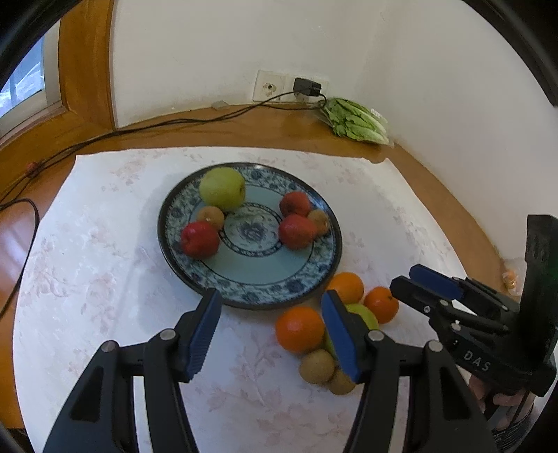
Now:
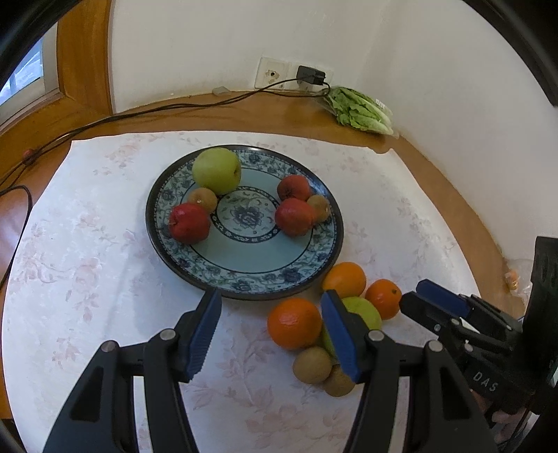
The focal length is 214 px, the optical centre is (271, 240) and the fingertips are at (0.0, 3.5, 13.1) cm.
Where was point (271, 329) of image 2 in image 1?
[278, 335]
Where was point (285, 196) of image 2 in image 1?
[287, 212]
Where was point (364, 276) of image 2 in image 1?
[362, 284]
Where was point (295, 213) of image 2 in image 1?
[297, 228]
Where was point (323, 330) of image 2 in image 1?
[325, 334]
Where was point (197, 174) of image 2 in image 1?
[204, 193]
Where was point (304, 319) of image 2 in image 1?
[307, 326]
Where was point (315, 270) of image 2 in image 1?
[317, 281]
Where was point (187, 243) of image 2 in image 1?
[198, 259]
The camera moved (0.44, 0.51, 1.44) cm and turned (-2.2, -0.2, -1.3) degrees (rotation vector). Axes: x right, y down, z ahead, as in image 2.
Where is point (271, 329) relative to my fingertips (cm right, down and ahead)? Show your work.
Same point in image 1: (278, 335)
Lens distortion: small
Without the rotation = (278, 335) rotated by (2.2, 0.2, 1.3) degrees = (277, 325)
Disparity in x = 277 − 271 = 6 px, too small to triangulate
Depth ≈ 12.1 cm
Right of the camera ≈ 0.0 cm
Down from the camera ≈ 5.4 cm
Offset = (right, down, depth) − fingertips = (0.0, 5.4, 12.1) − (0.0, 3.5, 13.1) = (0.0, 1.9, -1.0) cm
Between the fingers? maybe
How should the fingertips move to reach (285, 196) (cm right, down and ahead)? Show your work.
Same point in image 1: (287, 212)
Lens distortion: small
Without the rotation = (287, 212) rotated by (2.2, 0.2, 1.3) degrees = (289, 204)
Disparity in y = 204 − 196 = 8 px, too small to triangulate
Depth ≈ 19.4 cm
Right of the camera = (x − centre x) × depth ÷ focal length = (285 − 271) × 19.4 ÷ 214 = 1.3 cm
Down from the camera = (y − centre y) × depth ÷ focal length = (196 − 240) × 19.4 ÷ 214 = -4.0 cm
Offset = (right, down, depth) − fingertips = (1.3, -4.0, 19.4) − (0.0, 3.5, 13.1) = (1.3, -7.5, 6.3) cm
Between the fingers? no
